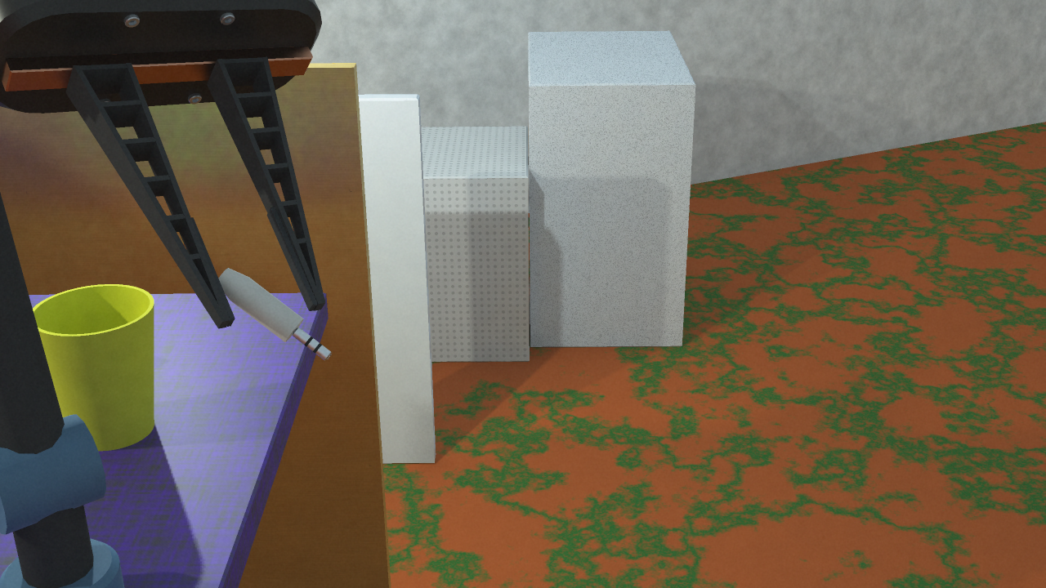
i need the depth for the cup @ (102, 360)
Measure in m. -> 0.88 m.
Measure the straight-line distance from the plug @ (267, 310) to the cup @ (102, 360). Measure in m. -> 0.54 m.
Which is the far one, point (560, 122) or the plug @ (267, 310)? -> Point (560, 122).
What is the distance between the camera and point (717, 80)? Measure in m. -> 4.05 m.
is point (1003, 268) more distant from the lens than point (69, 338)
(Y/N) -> Y.
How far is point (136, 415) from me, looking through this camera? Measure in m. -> 0.92 m.
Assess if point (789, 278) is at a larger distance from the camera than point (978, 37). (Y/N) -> N.
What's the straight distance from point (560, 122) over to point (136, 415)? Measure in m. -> 2.00 m.
